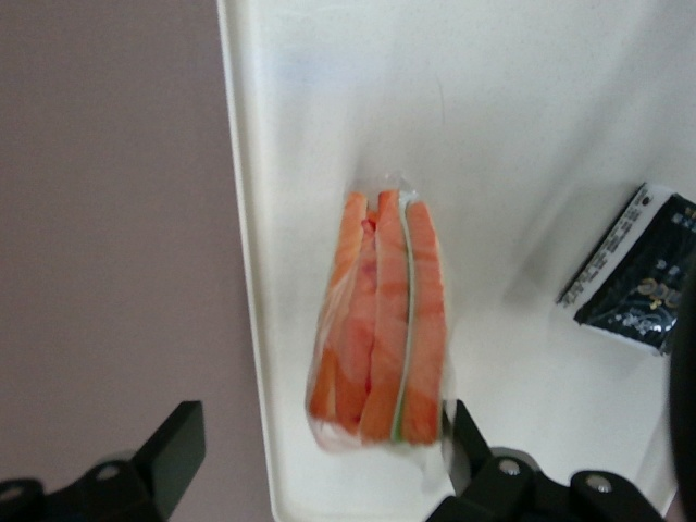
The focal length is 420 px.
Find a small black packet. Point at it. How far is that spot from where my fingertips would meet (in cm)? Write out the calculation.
Where the fingertips would meet: at (326, 405), depth ~ 15.5 cm
Small black packet: at (637, 273), depth ~ 19.0 cm
Forward = object depth - fingertip depth = 19.0 - 15.5 = 3.5 cm
Right of the fingertips ~ 14.0 cm
Down from the fingertips ~ -4.8 cm
Straight-line distance = sqrt(forward**2 + right**2 + down**2) = sqrt(3.5**2 + 14.0**2 + (-4.8)**2) = 15.2 cm
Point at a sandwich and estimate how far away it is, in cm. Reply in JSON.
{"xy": [381, 321], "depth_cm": 14.8}
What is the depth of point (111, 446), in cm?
28.2
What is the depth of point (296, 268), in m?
0.224
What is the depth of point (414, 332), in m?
0.145
